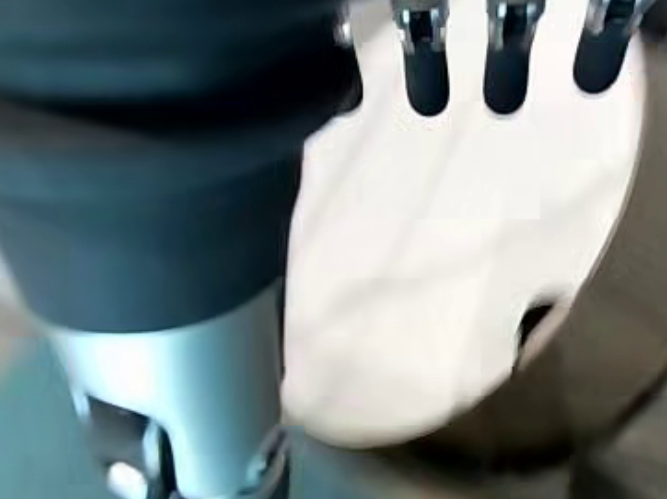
<question>Depth reading at pixel <172, 415>? Use cm. Round it.</question>
<answer>Approximately 7 cm.</answer>
<question>Find the distance between pixel <566, 190> and the camera. Use cm. Round it.</question>
<answer>Approximately 49 cm.</answer>
<question>Which has the larger depth value, pixel <621, 175> or pixel <264, 324>?</question>
<answer>Pixel <621, 175>.</answer>
<question>Would you say pixel <479, 282> sits under 30 cm away from the camera? Answer yes or no.</question>
<answer>No.</answer>
